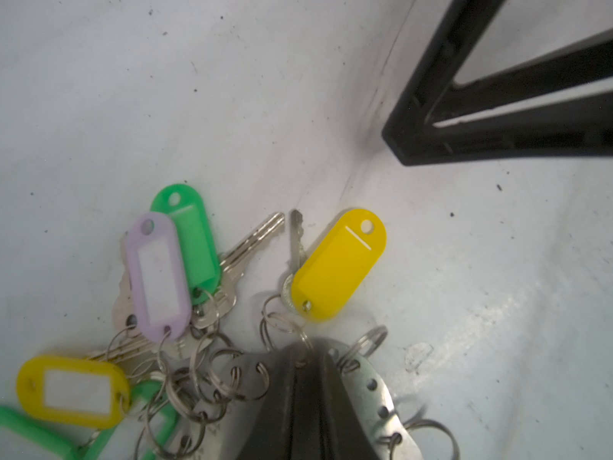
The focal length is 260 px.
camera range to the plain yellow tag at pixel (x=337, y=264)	10cm
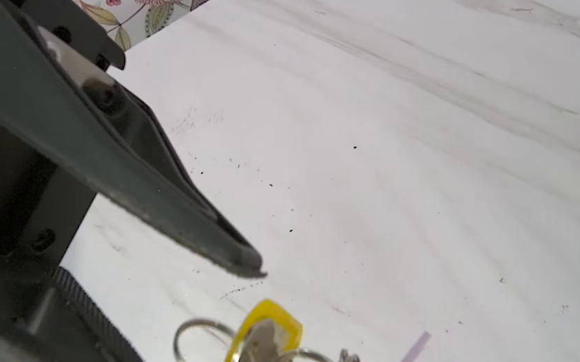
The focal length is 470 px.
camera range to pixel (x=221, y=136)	56cm
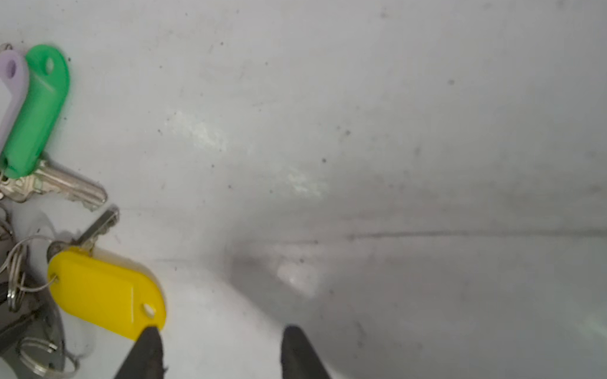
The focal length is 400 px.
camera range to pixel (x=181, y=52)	10cm
